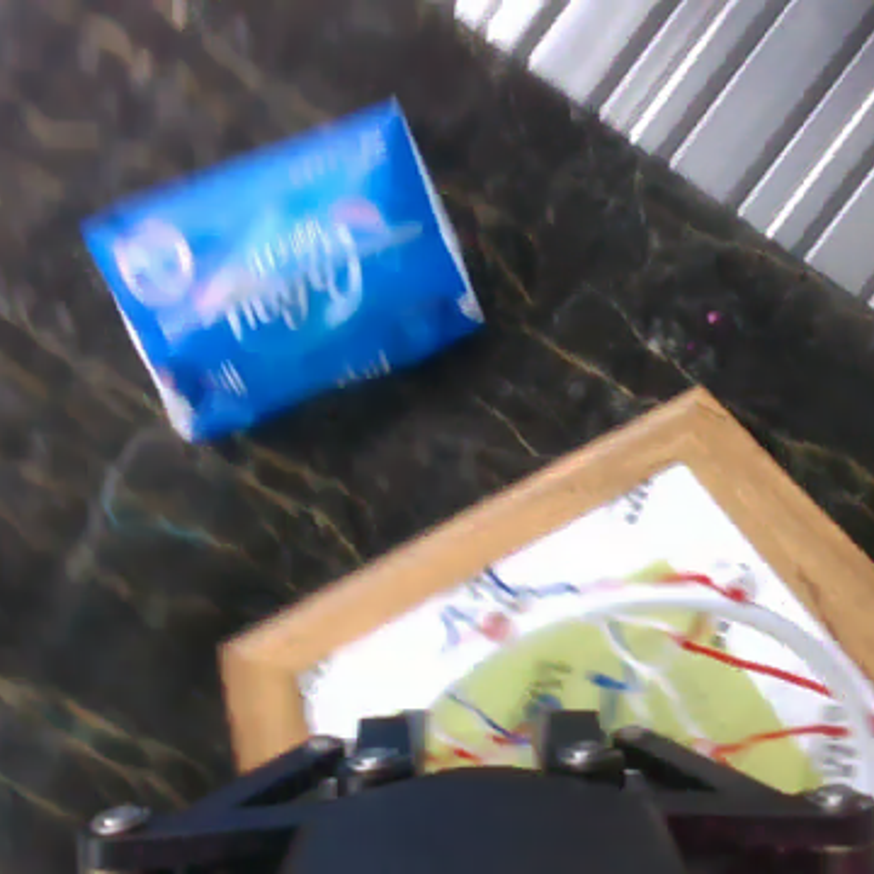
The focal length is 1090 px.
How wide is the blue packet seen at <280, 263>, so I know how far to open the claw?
Somewhere near 14.2 cm.

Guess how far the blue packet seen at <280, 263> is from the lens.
Roughly 45.9 cm from the viewpoint.

